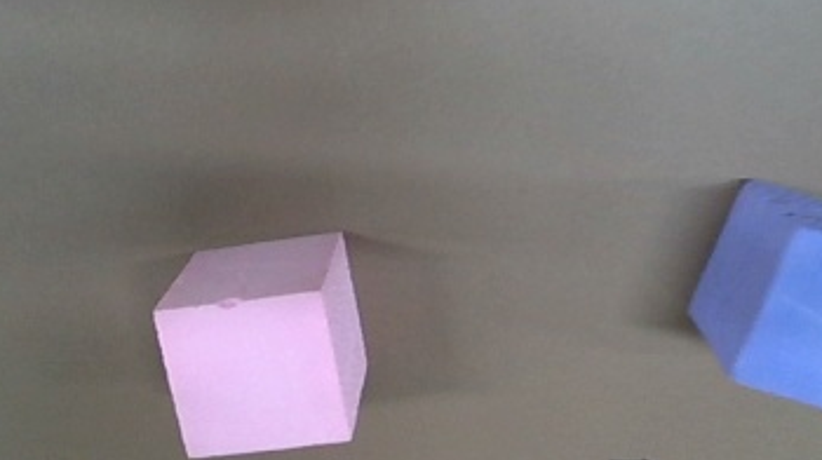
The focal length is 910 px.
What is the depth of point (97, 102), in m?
0.36
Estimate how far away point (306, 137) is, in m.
0.36
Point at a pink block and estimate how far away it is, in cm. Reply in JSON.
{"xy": [259, 322], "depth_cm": 31.4}
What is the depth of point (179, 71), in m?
0.35
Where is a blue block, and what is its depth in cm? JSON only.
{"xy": [816, 306], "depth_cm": 29.8}
